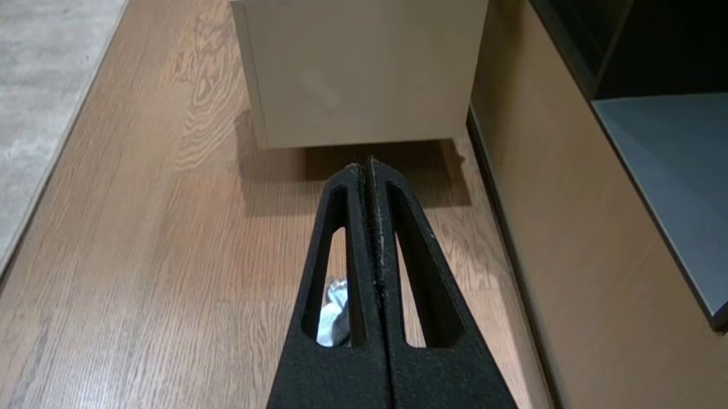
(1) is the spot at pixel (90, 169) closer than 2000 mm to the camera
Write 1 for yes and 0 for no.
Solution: 1
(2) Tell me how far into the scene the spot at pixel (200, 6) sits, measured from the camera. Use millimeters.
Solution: 1538 mm
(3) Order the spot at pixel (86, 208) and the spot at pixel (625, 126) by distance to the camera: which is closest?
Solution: the spot at pixel (625, 126)
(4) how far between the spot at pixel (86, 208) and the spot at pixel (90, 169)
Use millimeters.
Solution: 115 mm
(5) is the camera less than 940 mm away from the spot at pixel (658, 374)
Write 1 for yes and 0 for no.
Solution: 1
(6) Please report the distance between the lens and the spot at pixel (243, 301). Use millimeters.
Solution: 877 mm
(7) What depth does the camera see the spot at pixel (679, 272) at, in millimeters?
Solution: 483 mm
